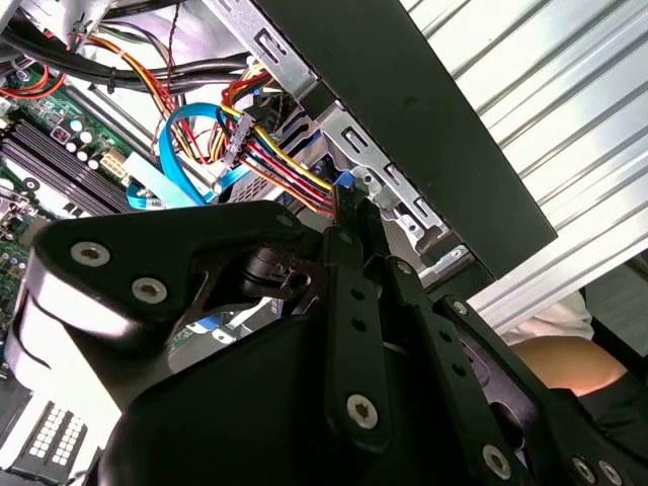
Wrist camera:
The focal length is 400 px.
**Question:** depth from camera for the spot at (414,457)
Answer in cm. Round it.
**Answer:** 7cm

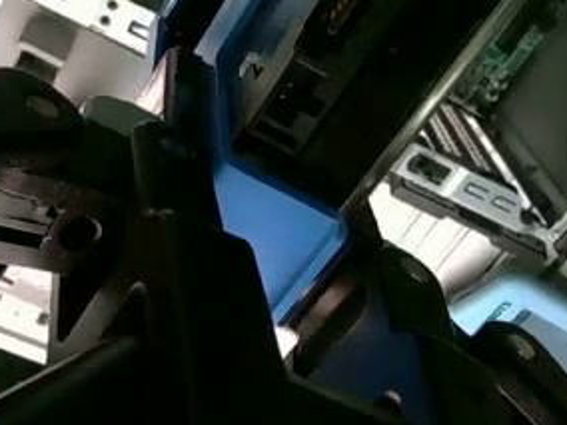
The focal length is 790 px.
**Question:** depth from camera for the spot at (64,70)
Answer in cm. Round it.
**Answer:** 49cm

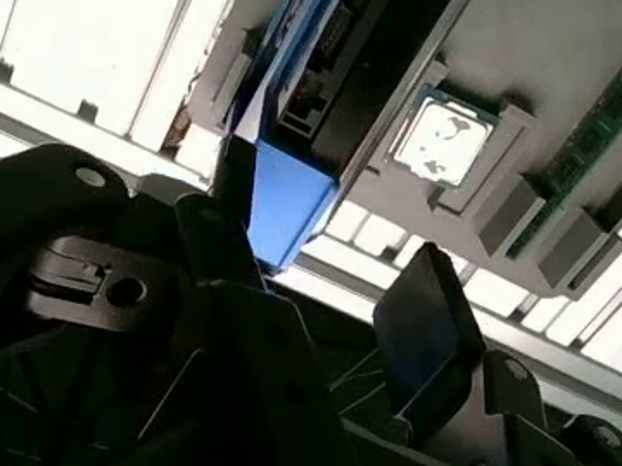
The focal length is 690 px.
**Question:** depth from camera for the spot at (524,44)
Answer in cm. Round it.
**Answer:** 29cm

